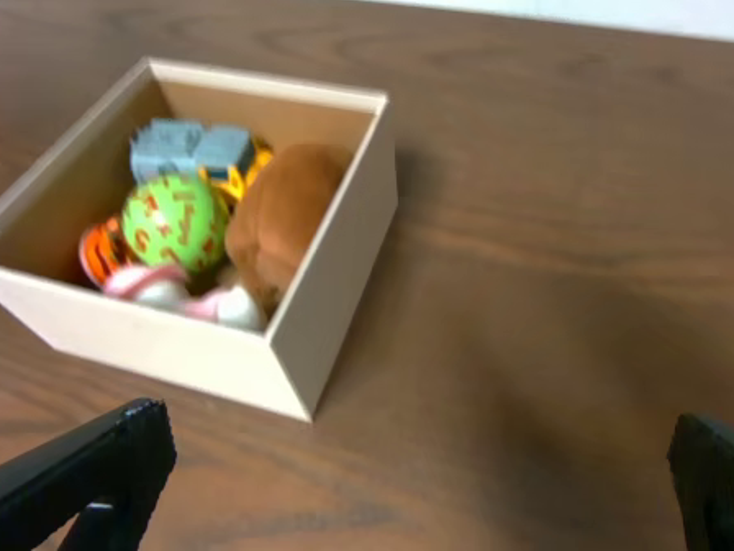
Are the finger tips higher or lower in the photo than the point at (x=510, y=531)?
In the photo, the finger tips appear higher than the point at (x=510, y=531).
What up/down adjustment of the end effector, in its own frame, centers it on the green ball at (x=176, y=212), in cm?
The TCP, moving up or down in the gripper frame to center on the green ball at (x=176, y=212), needs to go 4.3 centimeters down.
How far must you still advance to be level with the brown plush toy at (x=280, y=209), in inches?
The along-axis distance from the fingertips to the brown plush toy at (x=280, y=209) works out to 8.9 inches.
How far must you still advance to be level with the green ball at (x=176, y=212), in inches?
The along-axis distance from the fingertips to the green ball at (x=176, y=212) works out to 9.4 inches.
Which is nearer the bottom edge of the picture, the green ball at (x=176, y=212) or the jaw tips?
The jaw tips are closer to the bottom edge than the green ball at (x=176, y=212).
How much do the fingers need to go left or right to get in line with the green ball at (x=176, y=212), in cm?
Compared with the fingertips, the green ball at (x=176, y=212) sits off to the side by 15.1 centimeters to the left.
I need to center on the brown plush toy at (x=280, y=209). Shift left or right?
Relative to my fingers, the brown plush toy at (x=280, y=209) is on my left.
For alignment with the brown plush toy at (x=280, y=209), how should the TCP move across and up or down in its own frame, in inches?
Aligning the claw with the brown plush toy at (x=280, y=209) in the gripper frame takes 3.2 inches to the left and 1.4 inches down.
